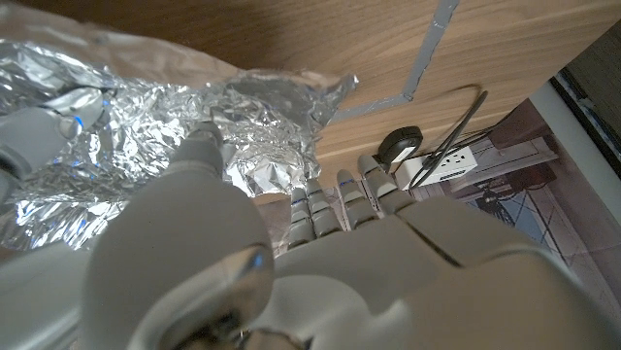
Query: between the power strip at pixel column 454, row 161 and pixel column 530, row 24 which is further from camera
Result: The power strip at pixel column 454, row 161
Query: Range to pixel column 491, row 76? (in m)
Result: 0.268 m
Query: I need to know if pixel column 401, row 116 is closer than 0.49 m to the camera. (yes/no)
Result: Yes
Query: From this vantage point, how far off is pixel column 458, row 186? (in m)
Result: 0.491 m
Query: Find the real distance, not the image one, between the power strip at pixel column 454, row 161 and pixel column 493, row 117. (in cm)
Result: 9.5 cm
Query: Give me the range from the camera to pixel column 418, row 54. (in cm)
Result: 21.6 cm
